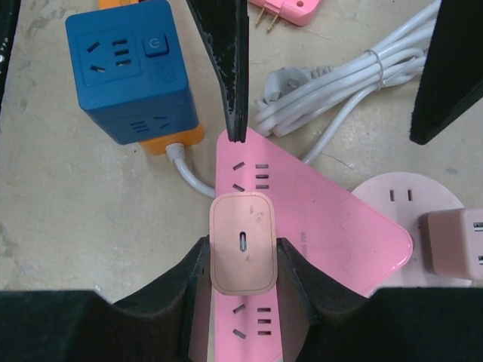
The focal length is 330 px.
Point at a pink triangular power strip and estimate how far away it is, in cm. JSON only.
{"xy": [349, 240], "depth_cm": 19.0}
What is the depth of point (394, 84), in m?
0.264
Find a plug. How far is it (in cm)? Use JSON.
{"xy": [466, 230], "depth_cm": 18.0}
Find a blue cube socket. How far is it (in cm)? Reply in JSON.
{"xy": [129, 69], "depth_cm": 17.5}
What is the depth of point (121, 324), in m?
0.042
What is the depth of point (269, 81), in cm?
24.1
